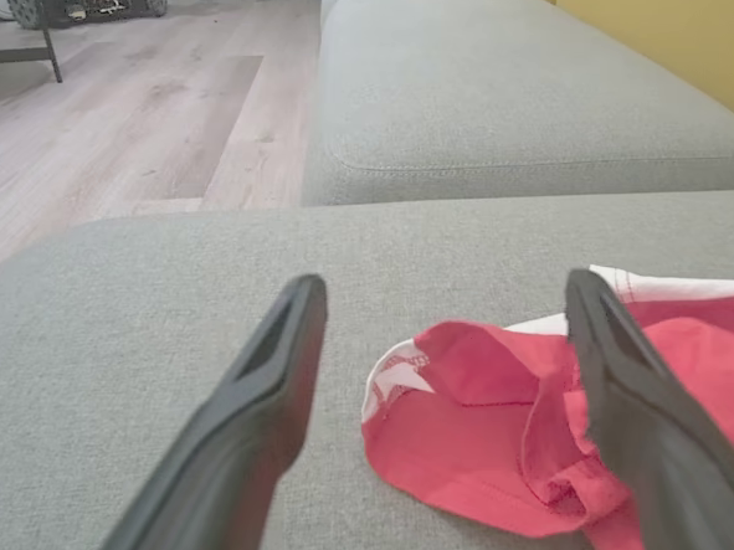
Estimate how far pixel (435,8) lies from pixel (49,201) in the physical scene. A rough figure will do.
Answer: ~92 centimetres
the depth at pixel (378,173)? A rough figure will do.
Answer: ~64 centimetres
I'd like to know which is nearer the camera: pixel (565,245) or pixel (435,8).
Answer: Pixel (565,245)
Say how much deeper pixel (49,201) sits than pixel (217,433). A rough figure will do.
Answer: ~129 centimetres
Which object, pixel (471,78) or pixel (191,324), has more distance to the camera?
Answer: Pixel (471,78)
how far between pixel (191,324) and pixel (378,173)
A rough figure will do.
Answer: ~33 centimetres
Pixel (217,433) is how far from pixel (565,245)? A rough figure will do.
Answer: ~36 centimetres
